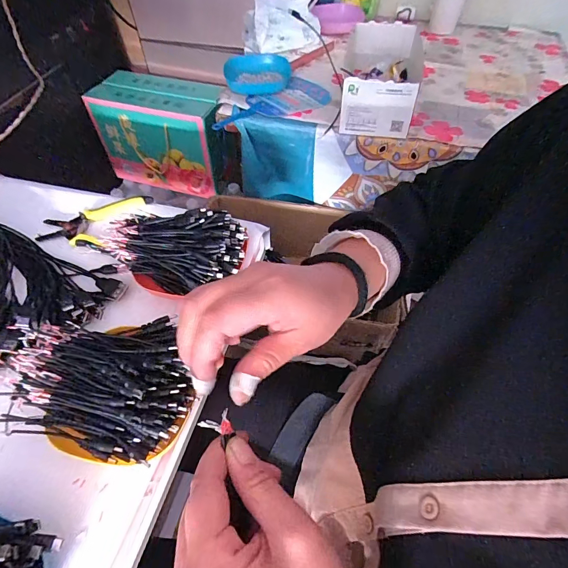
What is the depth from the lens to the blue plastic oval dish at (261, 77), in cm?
76.2
